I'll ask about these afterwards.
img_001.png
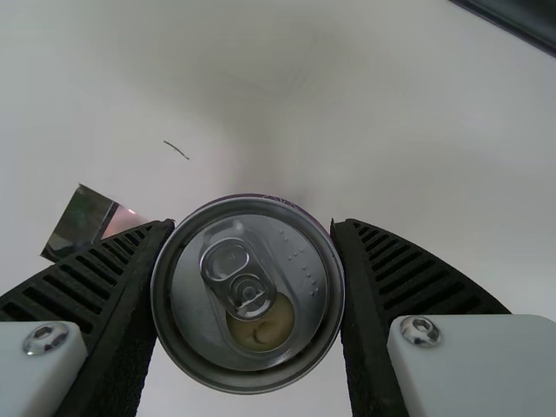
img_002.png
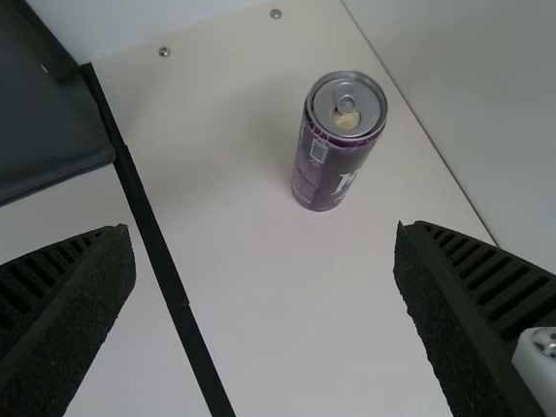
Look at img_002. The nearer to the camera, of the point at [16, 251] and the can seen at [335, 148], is the can seen at [335, 148].
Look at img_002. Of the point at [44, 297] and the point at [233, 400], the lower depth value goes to the point at [44, 297].
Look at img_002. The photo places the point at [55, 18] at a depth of 36.8 cm.
